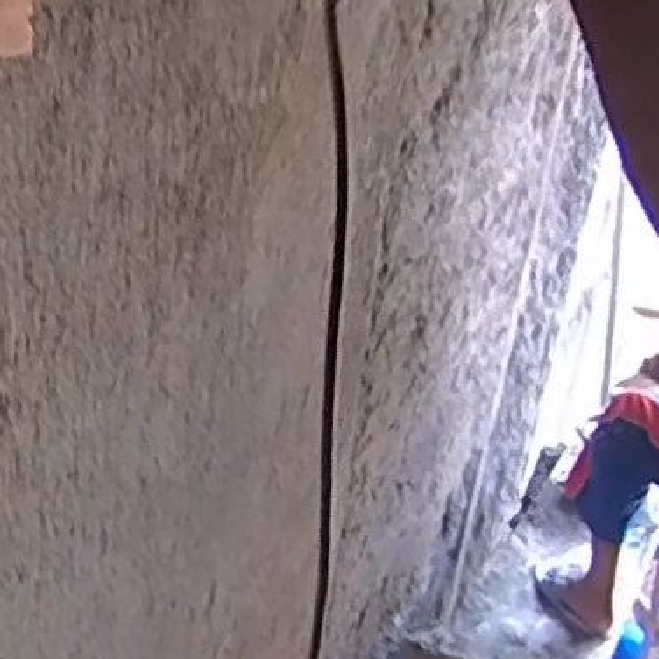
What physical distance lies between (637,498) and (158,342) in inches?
59.20

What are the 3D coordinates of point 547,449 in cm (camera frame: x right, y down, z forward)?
(57.5, 32.5, 282.1)

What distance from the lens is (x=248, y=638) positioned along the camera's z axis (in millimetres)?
1215

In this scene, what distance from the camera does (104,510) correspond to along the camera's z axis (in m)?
0.810

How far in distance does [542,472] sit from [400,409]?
1346mm

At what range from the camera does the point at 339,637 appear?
161.8cm

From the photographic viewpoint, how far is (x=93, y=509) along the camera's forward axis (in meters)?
0.793

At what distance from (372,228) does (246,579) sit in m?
0.440

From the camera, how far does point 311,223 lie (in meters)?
1.076

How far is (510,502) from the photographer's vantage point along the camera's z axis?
2.883 m

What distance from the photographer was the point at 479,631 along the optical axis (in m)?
2.092

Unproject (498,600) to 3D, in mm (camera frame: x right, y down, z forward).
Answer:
(346, 567, 2171)

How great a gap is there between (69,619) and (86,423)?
179 mm

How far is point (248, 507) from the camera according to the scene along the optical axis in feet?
3.654

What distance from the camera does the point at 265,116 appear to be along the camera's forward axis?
0.894 m

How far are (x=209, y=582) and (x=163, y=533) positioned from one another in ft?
0.514

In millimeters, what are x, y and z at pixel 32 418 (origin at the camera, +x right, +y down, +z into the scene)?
(-204, 61, 678)
